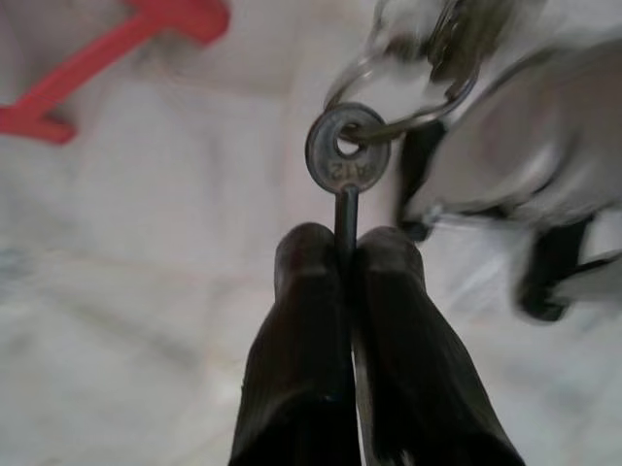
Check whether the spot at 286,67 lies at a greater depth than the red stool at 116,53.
Yes
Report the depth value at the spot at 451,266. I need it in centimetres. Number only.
61.9
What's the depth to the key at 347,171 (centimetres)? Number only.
9.3
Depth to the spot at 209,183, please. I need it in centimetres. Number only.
62.4
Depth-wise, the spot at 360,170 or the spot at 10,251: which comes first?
spot at 360,170
